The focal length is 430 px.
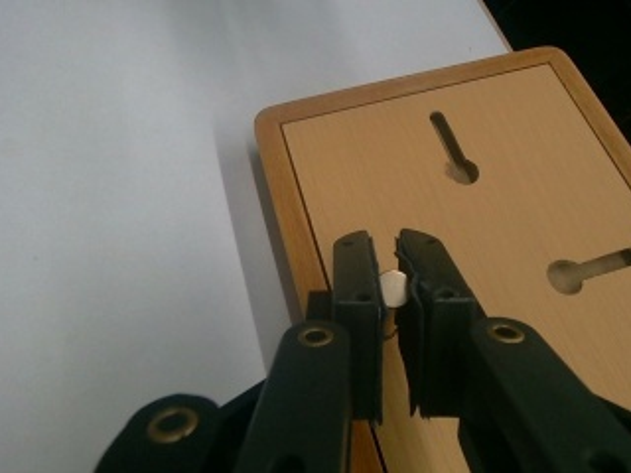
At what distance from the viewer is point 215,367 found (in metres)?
0.118

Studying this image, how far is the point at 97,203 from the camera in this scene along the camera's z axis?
123 millimetres

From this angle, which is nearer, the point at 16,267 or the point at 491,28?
the point at 16,267

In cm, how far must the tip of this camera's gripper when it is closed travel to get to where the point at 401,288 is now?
2.9

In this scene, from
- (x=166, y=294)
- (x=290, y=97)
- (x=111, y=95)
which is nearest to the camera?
(x=166, y=294)

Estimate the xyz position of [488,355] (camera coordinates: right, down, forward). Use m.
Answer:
(0.025, 0.017, 0.060)

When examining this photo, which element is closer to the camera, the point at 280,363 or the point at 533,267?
the point at 280,363

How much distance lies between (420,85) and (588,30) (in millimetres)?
1369

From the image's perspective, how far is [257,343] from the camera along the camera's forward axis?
127 millimetres

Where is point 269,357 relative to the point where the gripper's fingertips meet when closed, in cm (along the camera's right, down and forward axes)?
(-3.0, 2.9, 1.6)

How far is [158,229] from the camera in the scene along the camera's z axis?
5.06 inches

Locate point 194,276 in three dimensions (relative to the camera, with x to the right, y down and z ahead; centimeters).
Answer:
(-3.5, 1.2, 12.7)

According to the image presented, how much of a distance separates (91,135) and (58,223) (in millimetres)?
32

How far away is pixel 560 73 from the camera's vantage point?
0.137 meters

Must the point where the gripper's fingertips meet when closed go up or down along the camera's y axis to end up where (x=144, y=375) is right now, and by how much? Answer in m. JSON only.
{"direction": "down", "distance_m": 0.028}

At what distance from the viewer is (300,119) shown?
0.431 ft

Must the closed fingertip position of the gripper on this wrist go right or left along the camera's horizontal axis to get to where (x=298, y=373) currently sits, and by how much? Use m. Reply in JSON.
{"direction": "left", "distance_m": 0.019}

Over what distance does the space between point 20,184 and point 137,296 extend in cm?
4.1

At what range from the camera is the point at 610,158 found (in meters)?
0.118

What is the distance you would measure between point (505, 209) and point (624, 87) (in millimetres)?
1734

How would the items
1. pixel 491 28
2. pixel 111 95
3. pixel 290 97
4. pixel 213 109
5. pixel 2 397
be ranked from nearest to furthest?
1. pixel 2 397
2. pixel 111 95
3. pixel 213 109
4. pixel 290 97
5. pixel 491 28

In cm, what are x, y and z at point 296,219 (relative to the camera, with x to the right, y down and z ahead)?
(-0.5, -0.4, 11.4)

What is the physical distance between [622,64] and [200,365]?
145.9 centimetres

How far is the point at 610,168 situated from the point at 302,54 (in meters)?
0.151

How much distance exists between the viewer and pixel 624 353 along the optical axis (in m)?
0.091

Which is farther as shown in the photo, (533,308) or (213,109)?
(213,109)

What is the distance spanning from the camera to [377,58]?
256 mm
